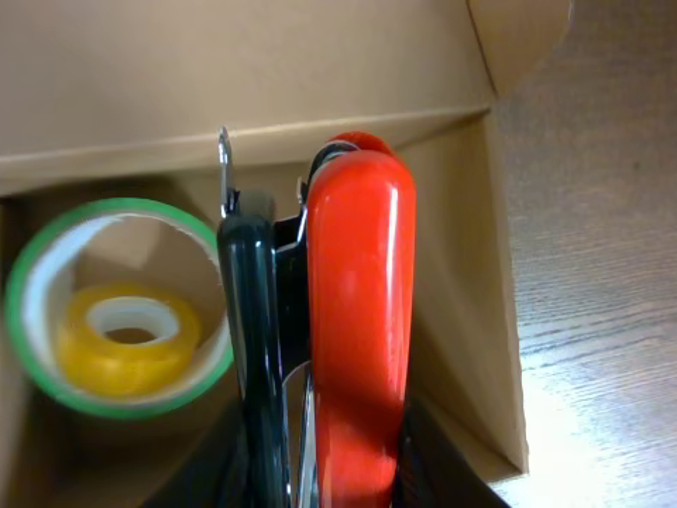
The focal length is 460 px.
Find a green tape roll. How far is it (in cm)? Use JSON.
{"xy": [71, 230], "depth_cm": 17.5}
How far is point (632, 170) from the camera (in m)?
0.280
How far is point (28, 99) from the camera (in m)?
0.134
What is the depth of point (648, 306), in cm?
29.2
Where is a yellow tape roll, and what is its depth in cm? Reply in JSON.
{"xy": [122, 371], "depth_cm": 18.1}
